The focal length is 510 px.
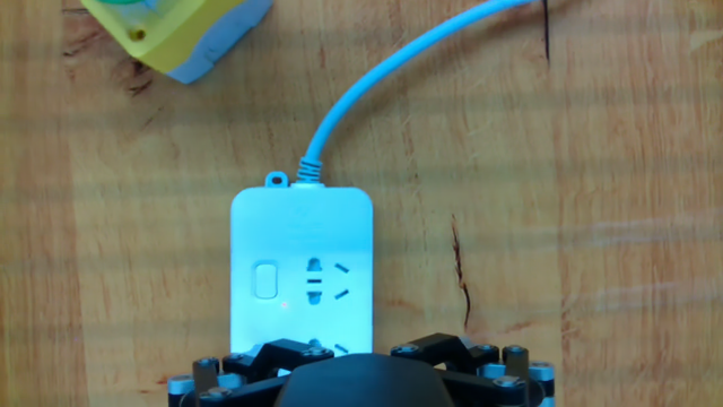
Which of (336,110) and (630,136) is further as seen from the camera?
(630,136)

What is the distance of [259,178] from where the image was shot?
294mm

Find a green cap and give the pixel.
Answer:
(113, 1)

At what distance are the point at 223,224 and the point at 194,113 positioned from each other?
65 millimetres

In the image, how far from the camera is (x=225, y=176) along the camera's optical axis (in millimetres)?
293

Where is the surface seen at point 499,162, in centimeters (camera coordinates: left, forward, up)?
(-7.7, 29.4, 2.8)

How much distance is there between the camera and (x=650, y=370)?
30.0 cm

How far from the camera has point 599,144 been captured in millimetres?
294

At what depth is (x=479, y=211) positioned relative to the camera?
29.5 centimetres

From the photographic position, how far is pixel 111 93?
29.0 cm

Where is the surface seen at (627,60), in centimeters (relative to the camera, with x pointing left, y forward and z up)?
(-14.9, 29.3, 8.6)

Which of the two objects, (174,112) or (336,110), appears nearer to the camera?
(336,110)

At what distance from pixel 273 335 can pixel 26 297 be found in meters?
0.15

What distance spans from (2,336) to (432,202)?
0.854 feet

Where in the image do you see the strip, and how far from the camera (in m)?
(302, 260), 0.264 m

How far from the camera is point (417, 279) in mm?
296

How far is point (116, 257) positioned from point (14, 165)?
7.8 cm

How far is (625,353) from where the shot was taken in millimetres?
299
